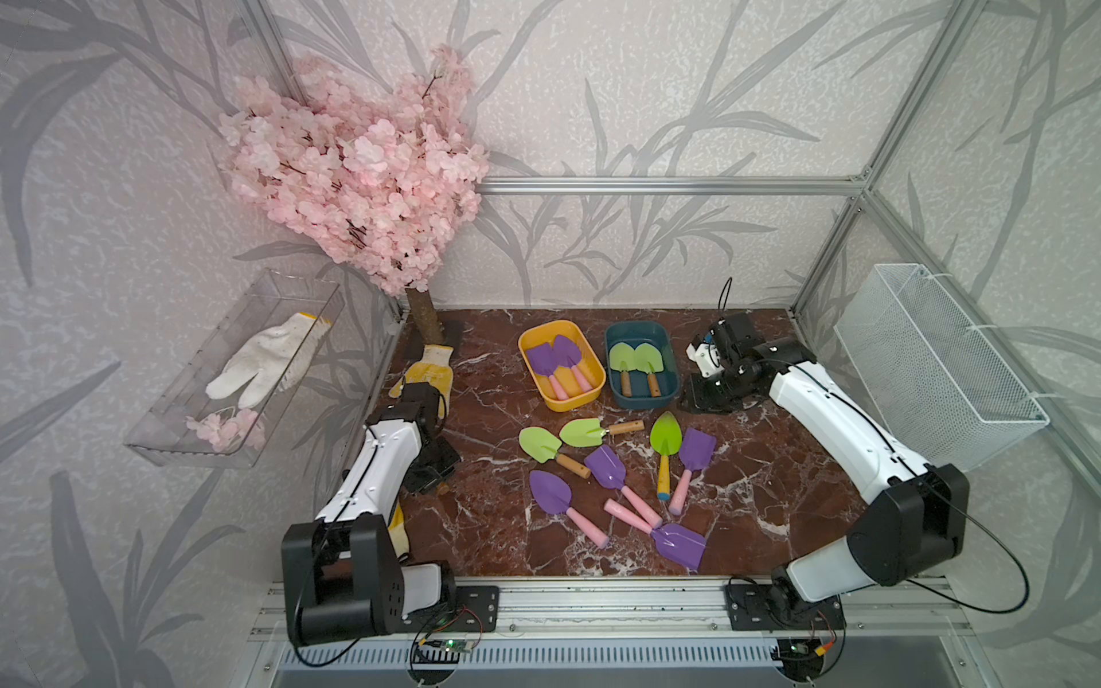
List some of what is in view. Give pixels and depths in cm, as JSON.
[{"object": "green trowel yellow handle", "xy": [665, 435], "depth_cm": 97.1}, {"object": "white wire mesh basket", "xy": [944, 390], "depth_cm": 63.7}, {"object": "aluminium front rail", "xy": [533, 612], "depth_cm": 76.0}, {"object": "pink blossom sprig on shelf", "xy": [224, 430], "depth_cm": 60.3}, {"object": "yellow storage box", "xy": [560, 366], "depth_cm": 109.1}, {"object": "white cotton glove", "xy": [280, 356], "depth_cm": 70.8}]
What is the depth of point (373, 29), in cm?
75.3
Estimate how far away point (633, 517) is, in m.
0.84
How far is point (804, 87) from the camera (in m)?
0.83
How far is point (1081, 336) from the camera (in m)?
0.57
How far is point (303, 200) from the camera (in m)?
0.72
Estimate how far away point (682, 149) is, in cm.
92.5
